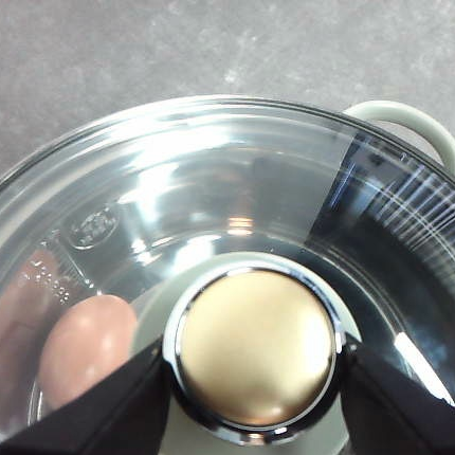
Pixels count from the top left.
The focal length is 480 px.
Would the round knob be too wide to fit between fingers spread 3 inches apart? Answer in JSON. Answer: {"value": false}
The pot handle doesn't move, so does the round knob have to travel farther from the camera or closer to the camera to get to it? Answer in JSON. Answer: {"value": "farther"}
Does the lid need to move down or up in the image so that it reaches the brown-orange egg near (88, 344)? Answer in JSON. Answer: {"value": "down"}
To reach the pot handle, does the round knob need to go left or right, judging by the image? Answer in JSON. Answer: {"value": "right"}
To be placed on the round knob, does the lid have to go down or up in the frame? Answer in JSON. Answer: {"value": "down"}
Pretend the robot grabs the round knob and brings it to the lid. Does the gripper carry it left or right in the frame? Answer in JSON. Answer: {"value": "left"}
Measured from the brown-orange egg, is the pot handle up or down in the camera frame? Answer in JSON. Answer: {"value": "up"}
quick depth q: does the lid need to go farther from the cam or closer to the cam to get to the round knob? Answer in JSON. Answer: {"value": "closer"}
